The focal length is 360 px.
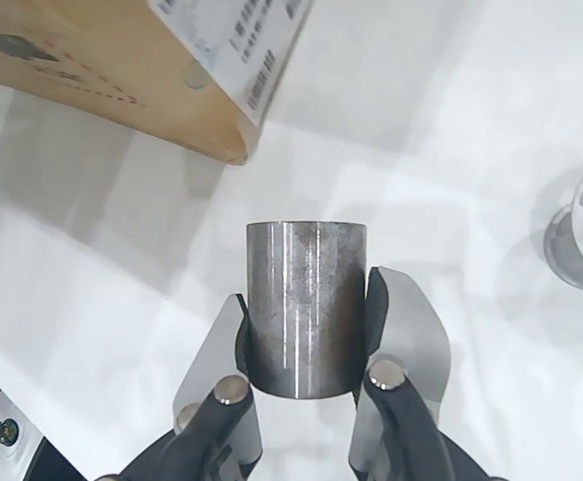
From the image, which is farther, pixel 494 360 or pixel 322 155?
pixel 322 155

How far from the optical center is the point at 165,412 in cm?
23.7

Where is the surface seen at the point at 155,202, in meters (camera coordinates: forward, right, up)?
(0.267, -0.098, 0.023)

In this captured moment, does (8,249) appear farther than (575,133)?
Yes

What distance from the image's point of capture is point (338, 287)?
100 mm

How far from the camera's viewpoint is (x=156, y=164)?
0.894 feet

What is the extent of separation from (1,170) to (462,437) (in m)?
0.422

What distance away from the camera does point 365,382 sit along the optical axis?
0.267 feet

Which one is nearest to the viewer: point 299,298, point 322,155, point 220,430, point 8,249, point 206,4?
point 220,430

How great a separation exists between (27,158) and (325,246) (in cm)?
33.7

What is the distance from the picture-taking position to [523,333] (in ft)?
0.546

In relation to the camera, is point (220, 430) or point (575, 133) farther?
point (575, 133)

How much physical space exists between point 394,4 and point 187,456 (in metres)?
0.250

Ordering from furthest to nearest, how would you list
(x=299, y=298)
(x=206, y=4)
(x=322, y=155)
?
(x=322, y=155) > (x=206, y=4) > (x=299, y=298)

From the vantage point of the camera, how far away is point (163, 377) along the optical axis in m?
0.242

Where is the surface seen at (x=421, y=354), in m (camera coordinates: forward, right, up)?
(0.088, 0.033, -0.030)

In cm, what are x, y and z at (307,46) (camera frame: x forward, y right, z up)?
(23.8, 0.9, 12.0)

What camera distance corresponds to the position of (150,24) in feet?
0.487

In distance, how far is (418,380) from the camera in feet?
0.281

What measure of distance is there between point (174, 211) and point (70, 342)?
13.2cm

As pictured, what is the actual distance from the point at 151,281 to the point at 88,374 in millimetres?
88

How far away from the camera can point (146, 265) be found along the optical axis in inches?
10.32
